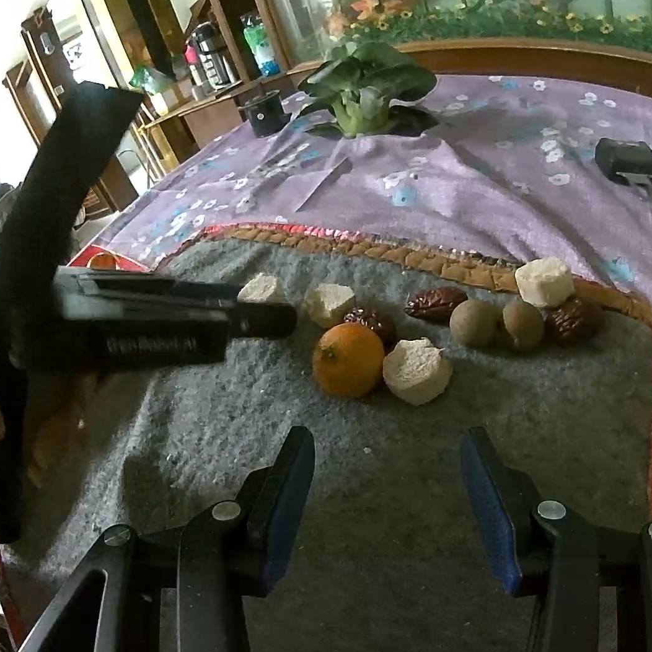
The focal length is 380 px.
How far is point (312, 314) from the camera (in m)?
0.209
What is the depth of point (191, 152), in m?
1.923
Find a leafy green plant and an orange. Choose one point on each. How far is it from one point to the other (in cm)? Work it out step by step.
Leafy green plant: pixel (359, 83), depth ≈ 33.6 cm
Orange: pixel (348, 354), depth ≈ 16.3 cm
Difference across the image ≈ 27.7 cm
Depth difference = 33.6 - 16.3 = 17.3 cm
Straight-line distance = sqrt(difference across the image^2 + depth difference^2) = sqrt(27.7^2 + 17.3^2) = 32.7 cm
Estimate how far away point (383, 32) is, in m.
1.030
